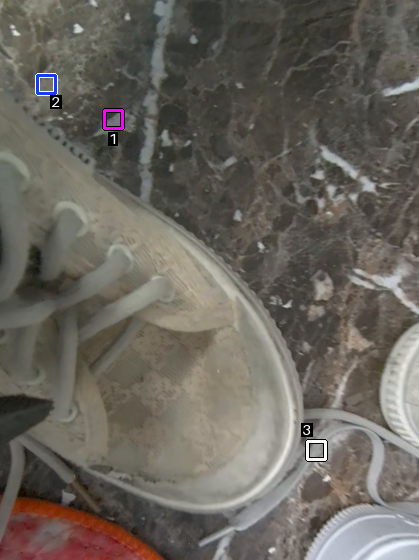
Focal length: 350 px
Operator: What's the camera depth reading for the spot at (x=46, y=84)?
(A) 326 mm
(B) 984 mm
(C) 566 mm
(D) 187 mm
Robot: (D) 187 mm
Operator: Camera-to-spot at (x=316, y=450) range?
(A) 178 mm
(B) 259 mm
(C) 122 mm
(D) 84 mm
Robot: (A) 178 mm
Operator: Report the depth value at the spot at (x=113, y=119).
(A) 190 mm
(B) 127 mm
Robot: (A) 190 mm
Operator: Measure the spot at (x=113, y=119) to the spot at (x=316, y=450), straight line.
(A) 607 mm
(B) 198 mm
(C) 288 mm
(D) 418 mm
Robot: (B) 198 mm
